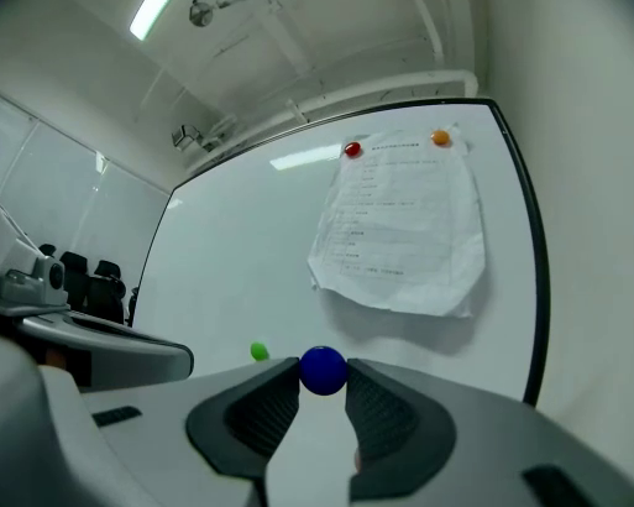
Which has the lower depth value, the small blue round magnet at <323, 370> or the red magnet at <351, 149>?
small blue round magnet

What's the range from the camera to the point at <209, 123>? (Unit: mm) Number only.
2402

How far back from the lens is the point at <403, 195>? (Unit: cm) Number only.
23.6

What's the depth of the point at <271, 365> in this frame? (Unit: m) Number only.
0.090

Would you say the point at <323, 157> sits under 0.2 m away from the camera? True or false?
false

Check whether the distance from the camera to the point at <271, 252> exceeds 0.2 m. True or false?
true

